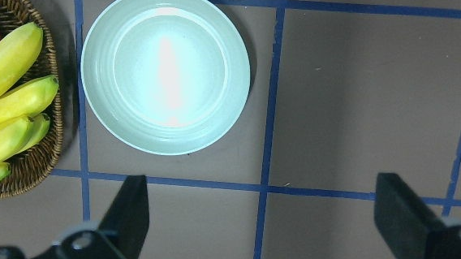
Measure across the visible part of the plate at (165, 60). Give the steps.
Physical span: about 19.4 cm
Opposite edges: (81, 71), (249, 71)
Span in pixels = 249 - 81 = 168 px
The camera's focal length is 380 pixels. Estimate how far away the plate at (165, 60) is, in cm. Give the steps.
Distance = focal length * physical span / span in pixels = 380 * 19.4 / 168 = 43.9 cm
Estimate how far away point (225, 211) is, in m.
0.507
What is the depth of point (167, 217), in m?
0.513
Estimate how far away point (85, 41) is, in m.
0.426
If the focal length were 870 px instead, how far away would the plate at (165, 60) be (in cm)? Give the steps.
Distance = focal length * physical span / span in pixels = 870 * 19.4 / 168 = 100.5 cm
